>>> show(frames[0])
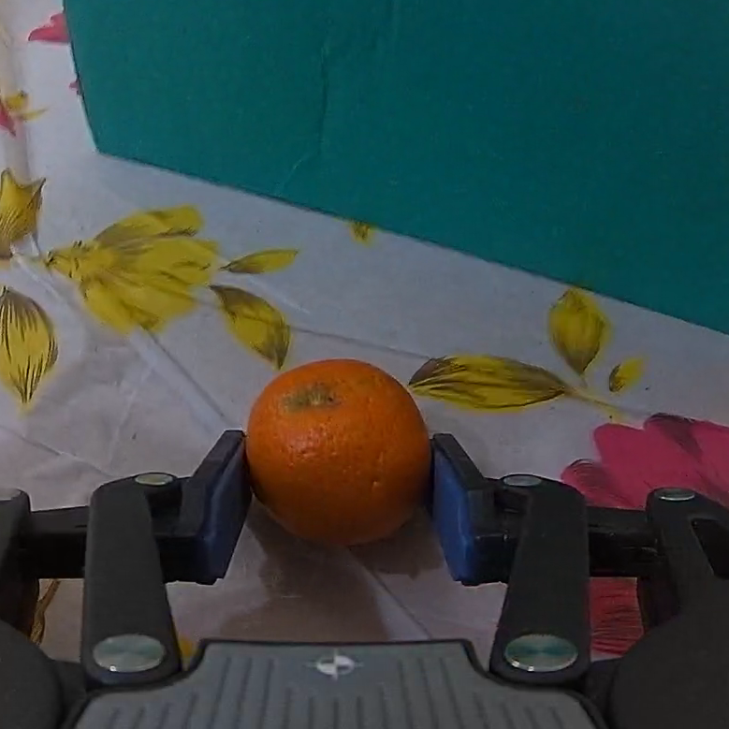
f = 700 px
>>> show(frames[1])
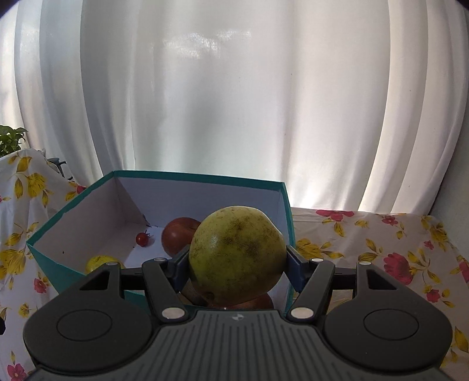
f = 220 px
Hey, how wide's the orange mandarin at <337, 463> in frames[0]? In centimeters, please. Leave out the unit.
3.2

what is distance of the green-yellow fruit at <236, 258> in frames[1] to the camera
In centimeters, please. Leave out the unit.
10.1

